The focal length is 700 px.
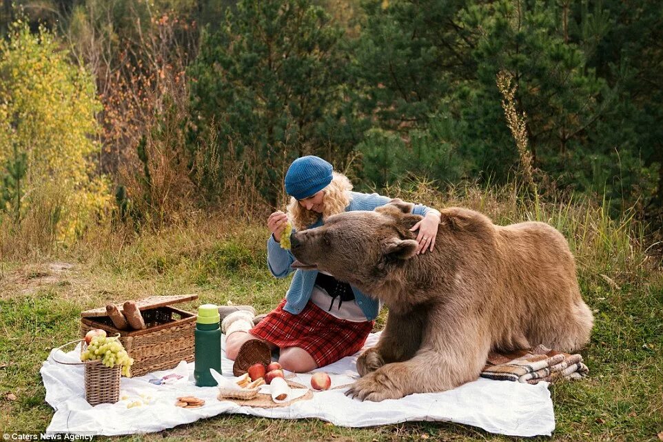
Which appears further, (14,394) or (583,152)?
(583,152)

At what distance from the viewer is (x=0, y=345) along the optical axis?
4883 mm

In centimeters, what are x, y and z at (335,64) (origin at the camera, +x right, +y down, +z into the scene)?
(8, -283, 1270)

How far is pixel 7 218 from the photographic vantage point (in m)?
7.98

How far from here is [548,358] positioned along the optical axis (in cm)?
421

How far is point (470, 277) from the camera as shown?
402 centimetres

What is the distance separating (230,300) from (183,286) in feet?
2.08

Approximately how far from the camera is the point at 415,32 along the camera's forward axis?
12.7 m

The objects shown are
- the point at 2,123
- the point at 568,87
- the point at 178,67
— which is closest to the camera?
the point at 568,87

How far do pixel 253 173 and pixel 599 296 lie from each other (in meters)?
4.53

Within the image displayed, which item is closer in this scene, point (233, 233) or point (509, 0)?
point (233, 233)

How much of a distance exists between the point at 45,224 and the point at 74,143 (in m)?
9.93

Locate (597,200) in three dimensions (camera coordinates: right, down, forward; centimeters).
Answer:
(304, -24, 803)

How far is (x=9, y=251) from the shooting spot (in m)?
7.64

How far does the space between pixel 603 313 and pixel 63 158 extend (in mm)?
14186

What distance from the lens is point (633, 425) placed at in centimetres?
367

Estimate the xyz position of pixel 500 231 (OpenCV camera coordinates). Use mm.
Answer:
(1067, 65, 4438)

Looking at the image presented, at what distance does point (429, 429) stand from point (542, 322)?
4.48ft

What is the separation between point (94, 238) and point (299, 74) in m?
5.17

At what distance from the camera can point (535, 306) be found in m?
4.41

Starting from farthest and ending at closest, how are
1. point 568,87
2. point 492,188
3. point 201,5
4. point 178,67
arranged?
point 201,5
point 178,67
point 568,87
point 492,188

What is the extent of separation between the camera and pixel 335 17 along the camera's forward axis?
20.6 metres
